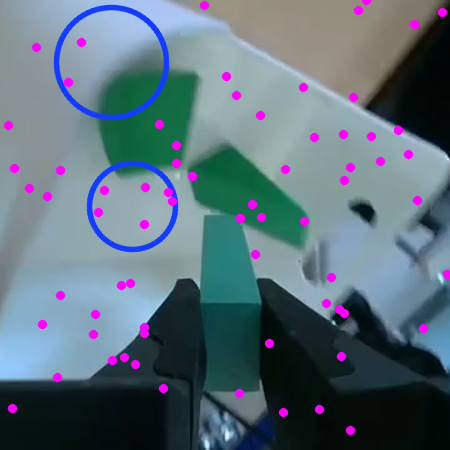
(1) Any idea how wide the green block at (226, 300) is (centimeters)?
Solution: 1.3 cm
